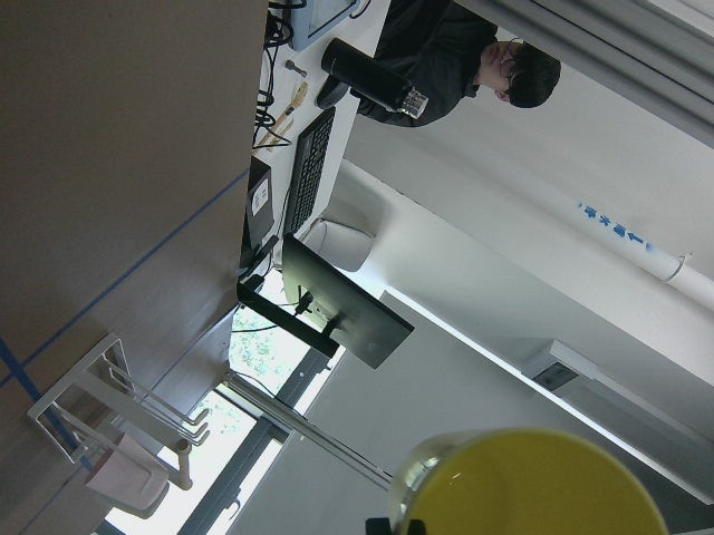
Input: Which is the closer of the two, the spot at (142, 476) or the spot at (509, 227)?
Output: the spot at (142, 476)
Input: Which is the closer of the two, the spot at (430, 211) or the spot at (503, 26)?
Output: the spot at (503, 26)
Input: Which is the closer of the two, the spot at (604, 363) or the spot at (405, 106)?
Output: the spot at (405, 106)
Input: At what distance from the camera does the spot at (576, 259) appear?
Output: ~2.40 meters
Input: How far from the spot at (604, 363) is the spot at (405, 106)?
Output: ~1.96 meters
